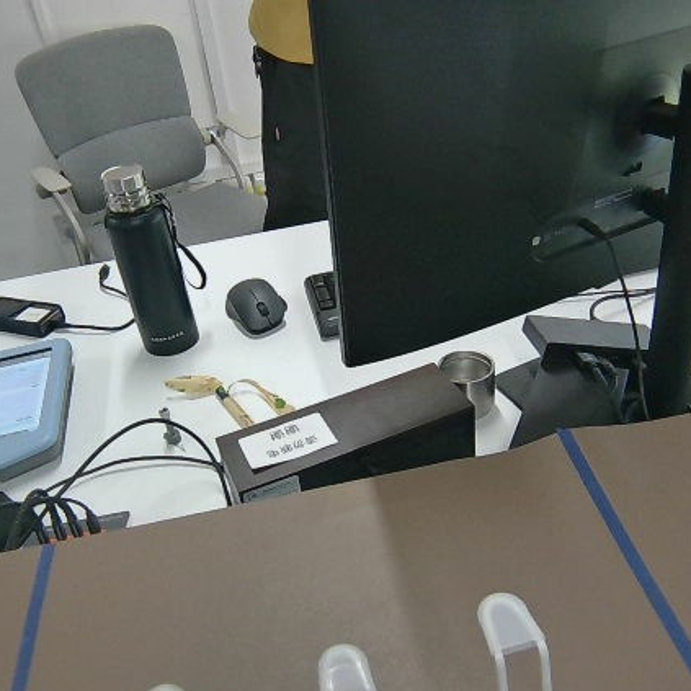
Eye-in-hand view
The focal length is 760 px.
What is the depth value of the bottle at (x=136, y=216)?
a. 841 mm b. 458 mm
a
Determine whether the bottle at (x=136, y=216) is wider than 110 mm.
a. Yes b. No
b
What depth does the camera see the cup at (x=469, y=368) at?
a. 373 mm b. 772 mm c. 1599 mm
b
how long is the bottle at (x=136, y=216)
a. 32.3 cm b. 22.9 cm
b
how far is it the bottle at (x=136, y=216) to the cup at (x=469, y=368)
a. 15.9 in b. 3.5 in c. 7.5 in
a
